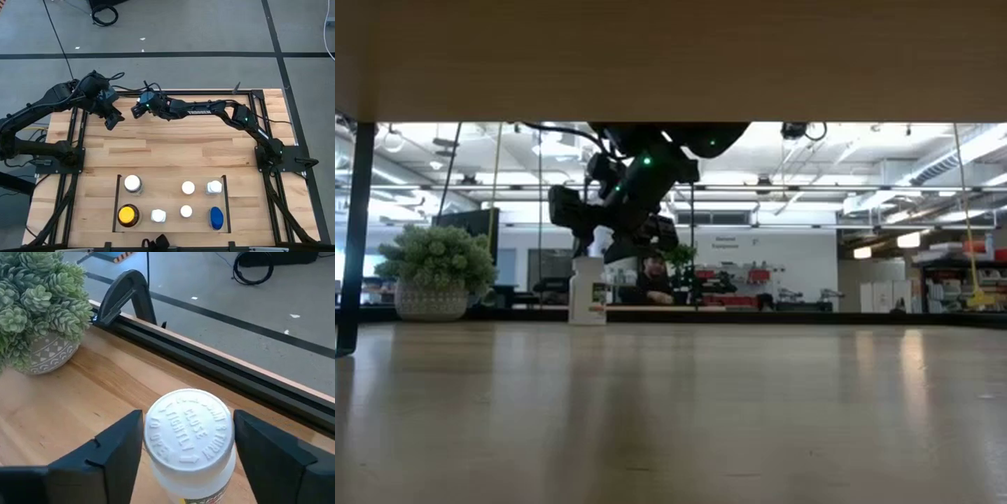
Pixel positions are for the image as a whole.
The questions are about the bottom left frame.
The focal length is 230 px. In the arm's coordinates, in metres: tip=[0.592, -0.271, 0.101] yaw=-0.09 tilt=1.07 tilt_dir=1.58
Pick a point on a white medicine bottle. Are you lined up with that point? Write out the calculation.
White medicine bottle: at (187, 441)
Spot straight below the gripper: (191, 418)
Error right in the picture ≈ -0.002 m
Error up in the picture ≈ -0.013 m
Picture right, in the arm's axes = (cos(yaw), sin(yaw)) = (cos(-0.09), sin(-0.09)) = (0.996, -0.090)
Picture up, in the arm's axes = (-sin(yaw), cos(yaw)) = (0.090, 0.996)
Move = error right × picture right + error up × picture up = -0.002 × (0.996, -0.090) + (-0.013) × (0.090, 0.996) = (-0.003, -0.013) m
Target = tip + move = (0.592, -0.271) + (-0.003, -0.013) = (0.589, -0.284) m
Distance to move = √((-0.003)² + (-0.013)²) = 0.013 m
Lined up (within 0.02 m)? 0.013 < 0.02, so yes
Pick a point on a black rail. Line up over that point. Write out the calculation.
Black rail: at (241, 385)
Spot straight below the gripper: (191, 418)
Error right in the picture ≈ 0.043 m
Error up in the picture ≈ 0.078 m
Picture right, in the arm's axes = (cos(yaw), sin(yaw)) = (cos(-0.09), sin(-0.09)) = (0.996, -0.090)
Picture up, in the arm's axes = (-sin(yaw), cos(yaw)) = (0.090, 0.996)
Move = error right × picture right + error up × picture up = 0.043 × (0.996, -0.090) + 0.078 × (0.090, 0.996) = (0.050, 0.074) m
Target = tip + move = (0.592, -0.271) + (0.050, 0.074) = (0.642, -0.197) m
Distance to move = √(0.050² + 0.074²) = 0.089 m
Lined up already (within 0.02 m)? 0.089 ≥ 0.02, so no
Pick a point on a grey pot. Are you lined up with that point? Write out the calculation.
Grey pot: at (52, 354)
Spot straight below the gripper: (191, 418)
Error right in the picture ≈ -0.151 m
Error up in the picture ≈ 0.124 m
Picture right, in the arm's axes = (cos(yaw), sin(yaw)) = (cos(-0.09), sin(-0.09)) = (0.996, -0.090)
Picture up, in the arm's axes = (-sin(yaw), cos(yaw)) = (0.090, 0.996)
Move = error right × picture right + error up × picture up = -0.151 × (0.996, -0.090) + 0.124 × (0.090, 0.996) = (-0.139, 0.137) m
Target = tip + move = (0.592, -0.271) + (-0.139, 0.137) = (0.453, -0.134) m
Distance to move = √((-0.139)² + 0.137²) = 0.195 m
Lined up (within 0.02 m)? 0.195 ≥ 0.02, so no
